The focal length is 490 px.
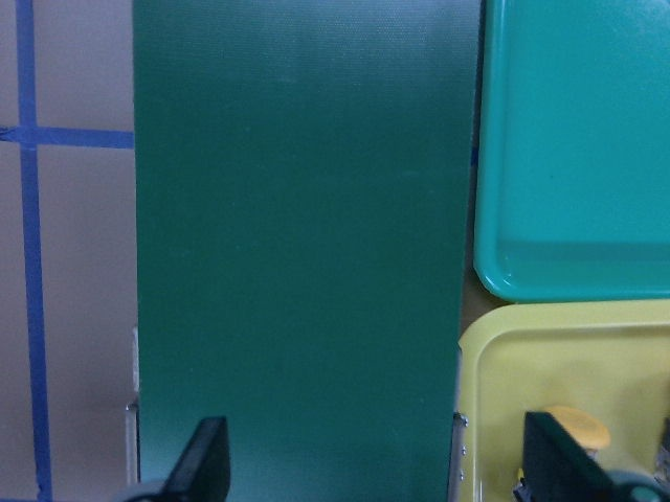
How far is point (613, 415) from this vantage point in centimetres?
30.4

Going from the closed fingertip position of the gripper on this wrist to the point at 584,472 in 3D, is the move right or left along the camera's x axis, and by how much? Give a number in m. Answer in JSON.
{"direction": "right", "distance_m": 0.045}

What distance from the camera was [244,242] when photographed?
8.74 inches

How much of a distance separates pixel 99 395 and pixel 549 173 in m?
0.306

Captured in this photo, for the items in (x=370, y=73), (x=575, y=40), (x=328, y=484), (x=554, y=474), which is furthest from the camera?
(x=575, y=40)

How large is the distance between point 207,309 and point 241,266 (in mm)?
26

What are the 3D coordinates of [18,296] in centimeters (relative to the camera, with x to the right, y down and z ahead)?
(-19.6, 2.8, 29.8)

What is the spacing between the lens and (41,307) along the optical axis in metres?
0.298

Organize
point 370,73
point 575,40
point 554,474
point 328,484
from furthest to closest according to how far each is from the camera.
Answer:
1. point 575,40
2. point 328,484
3. point 370,73
4. point 554,474

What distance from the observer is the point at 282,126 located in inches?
8.46

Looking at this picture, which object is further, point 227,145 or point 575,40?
point 575,40

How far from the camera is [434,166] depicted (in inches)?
8.53

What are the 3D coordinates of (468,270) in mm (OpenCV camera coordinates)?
(78, 11, 288)

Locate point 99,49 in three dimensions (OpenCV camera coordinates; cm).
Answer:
(-13.5, -11.5, 27.7)

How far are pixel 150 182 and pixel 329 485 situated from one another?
0.168m

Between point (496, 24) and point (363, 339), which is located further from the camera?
point (496, 24)

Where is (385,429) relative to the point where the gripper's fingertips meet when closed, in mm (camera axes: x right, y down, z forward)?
(12, 28, 75)

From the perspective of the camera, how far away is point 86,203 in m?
0.289

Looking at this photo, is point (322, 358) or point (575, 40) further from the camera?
point (575, 40)

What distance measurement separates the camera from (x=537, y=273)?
278 mm

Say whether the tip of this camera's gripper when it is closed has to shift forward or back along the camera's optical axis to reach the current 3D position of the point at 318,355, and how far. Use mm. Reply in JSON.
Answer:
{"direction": "forward", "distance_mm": 69}

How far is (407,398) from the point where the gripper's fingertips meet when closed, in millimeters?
77

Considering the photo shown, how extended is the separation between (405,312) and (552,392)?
0.140m

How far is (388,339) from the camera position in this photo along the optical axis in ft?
0.749

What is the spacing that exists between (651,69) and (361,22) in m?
0.180

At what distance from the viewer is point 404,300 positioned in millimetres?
225

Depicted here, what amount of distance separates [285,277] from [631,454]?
25.6 centimetres
